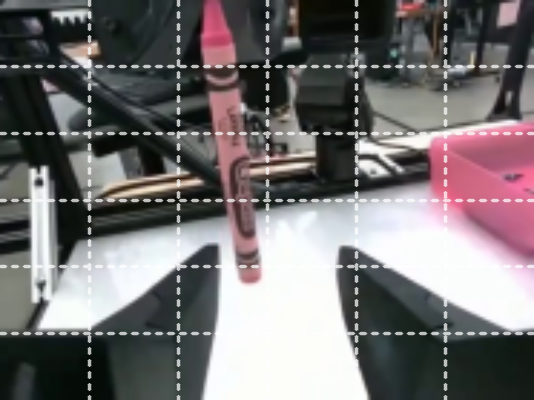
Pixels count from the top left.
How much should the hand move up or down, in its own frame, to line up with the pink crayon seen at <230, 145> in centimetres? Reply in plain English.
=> Moving 3.5 cm up aligns it.
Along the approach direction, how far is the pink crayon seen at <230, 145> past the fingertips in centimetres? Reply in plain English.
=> About 0.5 cm along the axis.
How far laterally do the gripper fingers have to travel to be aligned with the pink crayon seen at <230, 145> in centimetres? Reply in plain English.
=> For the pink crayon seen at <230, 145>: 1.4 cm to the left.
